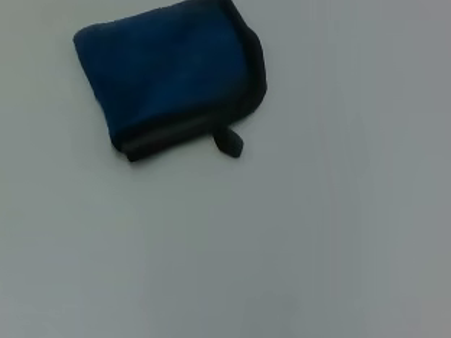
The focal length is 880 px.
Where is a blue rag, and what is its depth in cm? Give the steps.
Pixel: (175, 72)
Edges: (102, 107), (264, 64)
Apparent size = sqrt((264 - 102)^2 + (107 - 64)^2) = 168 px
Actual size: about 11.2 cm
Depth = focal length * actual size / apparent size = 880 * 11.2 / 168 = 58.7 cm
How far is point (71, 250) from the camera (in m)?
0.53
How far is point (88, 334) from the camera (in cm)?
49.7
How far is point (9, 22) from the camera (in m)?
0.63
